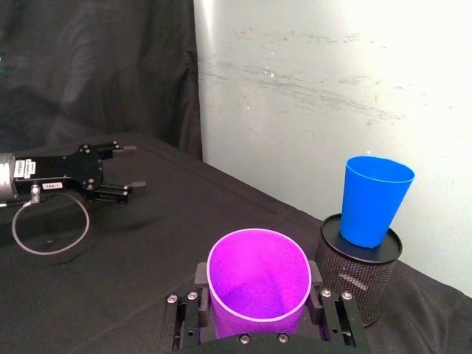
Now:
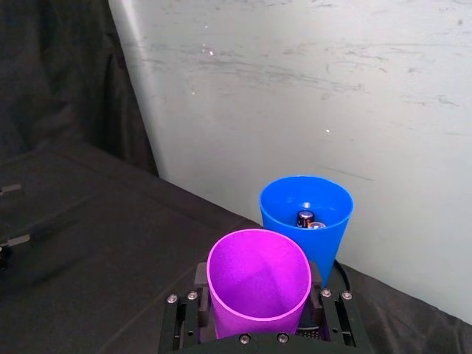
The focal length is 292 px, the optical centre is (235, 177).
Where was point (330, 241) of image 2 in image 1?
[397, 194]
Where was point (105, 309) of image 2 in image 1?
[187, 253]
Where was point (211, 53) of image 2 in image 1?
[272, 75]
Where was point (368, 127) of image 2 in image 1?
[407, 153]
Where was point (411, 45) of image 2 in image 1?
[454, 86]
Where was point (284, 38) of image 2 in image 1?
[341, 69]
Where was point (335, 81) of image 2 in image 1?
[381, 110]
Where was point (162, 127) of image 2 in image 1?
[211, 135]
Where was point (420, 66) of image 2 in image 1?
[459, 104]
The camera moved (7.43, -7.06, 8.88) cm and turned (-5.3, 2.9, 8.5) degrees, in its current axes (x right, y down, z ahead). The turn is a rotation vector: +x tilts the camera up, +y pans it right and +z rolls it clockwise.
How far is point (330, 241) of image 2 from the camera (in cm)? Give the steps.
In image 1: (397, 194)
Lens distortion: small
Corrected for the turn = (397, 194) rotated by (5.3, -2.9, -8.5) degrees = (377, 144)
Parallax in y = 144 − 241 = -97 px
Pixels from centre = 144 − 177 = -33 px
Depth = (focal length × move down − pixels from centre × move ahead) / parallax = (292 × (-7.06) − (-33) × 8.88) / (-97) = (-2061.52 − (-293.04)) / (-97) = -1768.48 / (-97) = 18.2 cm
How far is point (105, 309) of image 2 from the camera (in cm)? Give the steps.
In image 1: (187, 253)
Lens distortion: small
Corrected for the turn = (187, 253) rotated by (5.3, -2.9, -8.5) degrees = (183, 233)
Parallax in x = 183 − 105 = 78 px
Pixels from centre = 183 − 235 = -52 px
Depth = (focal length × move right − pixels from centre × move ahead) / parallax = (292 × 7.43 − (-52) × 8.88) / 78 = (2169.56 − (-461.76)) / 78 = 2631.32 / 78 = 33.7 cm
